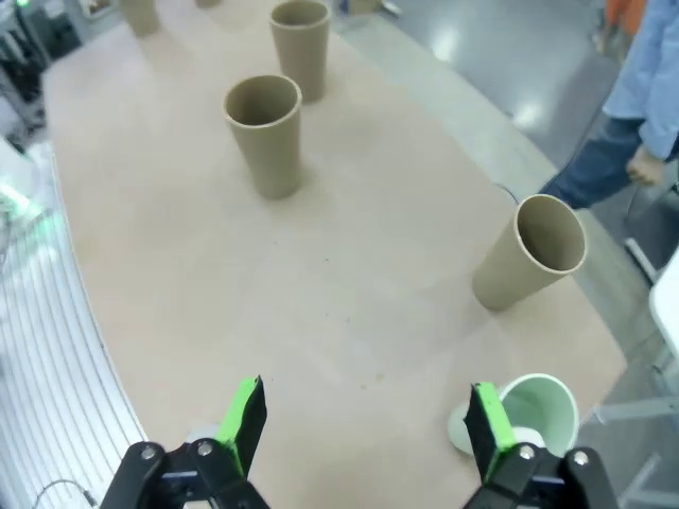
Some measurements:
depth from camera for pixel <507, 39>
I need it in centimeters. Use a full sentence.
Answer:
Looking through the camera, pixel <507, 39> is about 205.2 cm away.
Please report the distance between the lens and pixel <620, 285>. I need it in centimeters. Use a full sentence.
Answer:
The distance from the camera to pixel <620, 285> is 143.3 cm.
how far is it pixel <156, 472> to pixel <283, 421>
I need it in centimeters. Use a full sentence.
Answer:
Pixel <156, 472> and pixel <283, 421> sit about 36.1 cm from each other.
